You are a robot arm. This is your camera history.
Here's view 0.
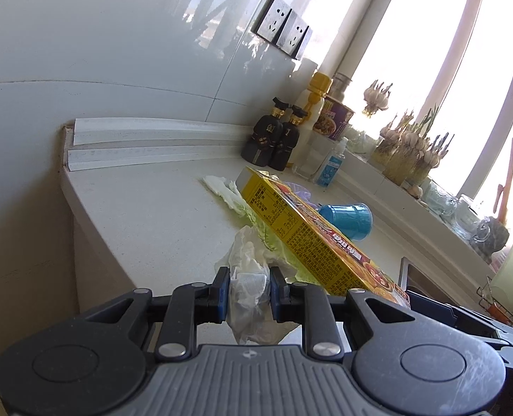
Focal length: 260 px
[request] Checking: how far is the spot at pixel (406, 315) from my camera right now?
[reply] 6.8cm
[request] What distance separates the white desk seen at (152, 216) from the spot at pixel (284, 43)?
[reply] 39.1cm
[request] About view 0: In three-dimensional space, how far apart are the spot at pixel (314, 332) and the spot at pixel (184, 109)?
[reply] 37.1cm
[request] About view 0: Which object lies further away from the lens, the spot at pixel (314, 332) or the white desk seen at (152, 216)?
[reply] the white desk seen at (152, 216)
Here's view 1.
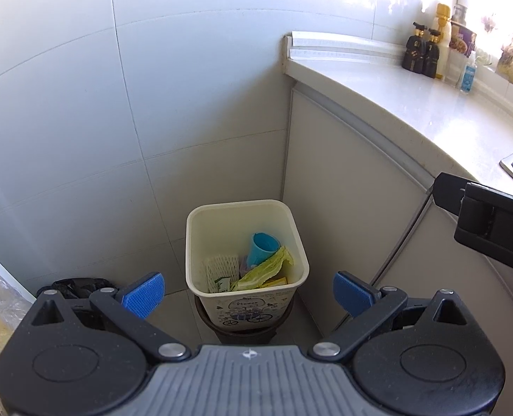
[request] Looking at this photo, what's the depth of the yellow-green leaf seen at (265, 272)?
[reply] 51.6cm
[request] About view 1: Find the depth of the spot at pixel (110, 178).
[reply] 46.1cm
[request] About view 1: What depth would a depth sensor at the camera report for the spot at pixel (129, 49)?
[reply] 32.1cm
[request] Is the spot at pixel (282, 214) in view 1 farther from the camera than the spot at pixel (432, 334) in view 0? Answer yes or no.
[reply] yes
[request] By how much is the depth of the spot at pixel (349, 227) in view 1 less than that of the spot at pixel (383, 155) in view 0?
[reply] 15.3cm
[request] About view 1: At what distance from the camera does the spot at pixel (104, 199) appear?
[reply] 48.2cm
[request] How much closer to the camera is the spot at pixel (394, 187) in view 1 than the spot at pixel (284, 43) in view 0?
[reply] 10.3cm
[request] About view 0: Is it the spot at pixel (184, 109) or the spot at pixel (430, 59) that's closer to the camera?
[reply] the spot at pixel (184, 109)
